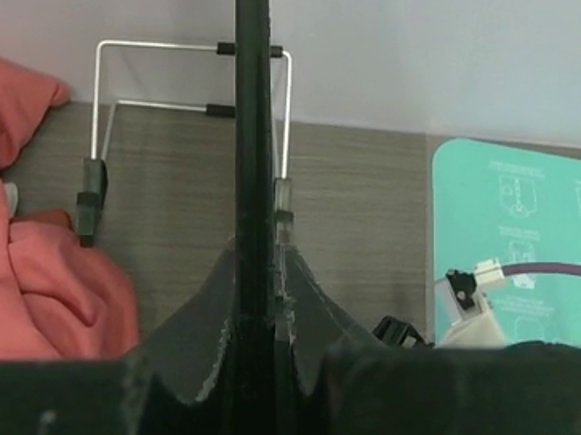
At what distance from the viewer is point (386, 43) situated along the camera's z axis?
0.50 metres

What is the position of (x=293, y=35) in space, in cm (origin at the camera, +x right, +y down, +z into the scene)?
(0.2, -14.4, 49.1)

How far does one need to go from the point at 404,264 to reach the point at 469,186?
4.30 inches

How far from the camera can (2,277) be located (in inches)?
16.73

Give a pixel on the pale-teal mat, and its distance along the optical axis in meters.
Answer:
(565,224), 0.600 meters

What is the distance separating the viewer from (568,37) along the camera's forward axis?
0.49m

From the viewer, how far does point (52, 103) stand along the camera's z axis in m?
0.55

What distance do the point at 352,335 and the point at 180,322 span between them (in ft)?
0.09

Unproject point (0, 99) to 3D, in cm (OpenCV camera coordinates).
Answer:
(-24.1, -9.8, 51.2)

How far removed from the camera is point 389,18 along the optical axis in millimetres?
474

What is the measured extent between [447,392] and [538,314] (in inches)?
22.40

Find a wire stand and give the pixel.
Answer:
[189, 48]

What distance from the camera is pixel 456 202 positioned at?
59.0 cm

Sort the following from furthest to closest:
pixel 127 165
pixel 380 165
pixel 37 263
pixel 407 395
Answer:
pixel 380 165 > pixel 127 165 > pixel 37 263 > pixel 407 395

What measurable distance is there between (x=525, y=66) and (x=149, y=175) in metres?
0.34

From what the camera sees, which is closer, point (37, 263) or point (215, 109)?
point (37, 263)

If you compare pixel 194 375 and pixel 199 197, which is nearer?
pixel 194 375

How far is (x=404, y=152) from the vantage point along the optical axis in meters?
0.60

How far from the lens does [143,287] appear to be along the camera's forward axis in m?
0.51
